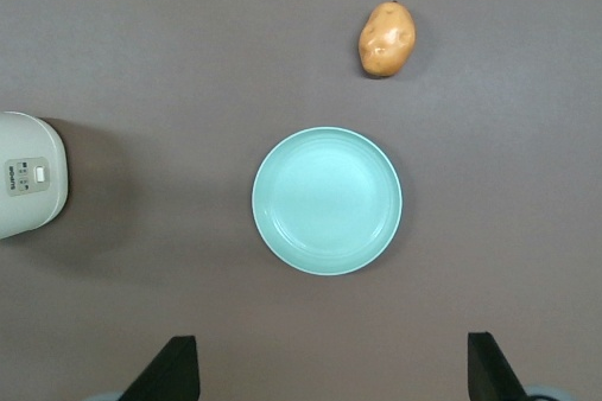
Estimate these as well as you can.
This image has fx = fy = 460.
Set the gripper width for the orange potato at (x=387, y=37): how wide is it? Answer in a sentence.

The span of the orange potato at (x=387, y=37) from edge to edge is 6.5 cm.

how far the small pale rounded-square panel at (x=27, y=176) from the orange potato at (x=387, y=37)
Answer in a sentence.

Measured in 3D, the distance from the small pale rounded-square panel at (x=27, y=176) to the orange potato at (x=387, y=37) is 46.1 cm.

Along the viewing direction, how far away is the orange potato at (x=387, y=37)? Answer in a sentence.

The distance between the lens and the orange potato at (x=387, y=37) is 54.7 cm.

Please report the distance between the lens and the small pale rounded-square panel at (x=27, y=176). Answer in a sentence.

Seen from the camera, the small pale rounded-square panel at (x=27, y=176) lies at a depth of 54.1 cm.

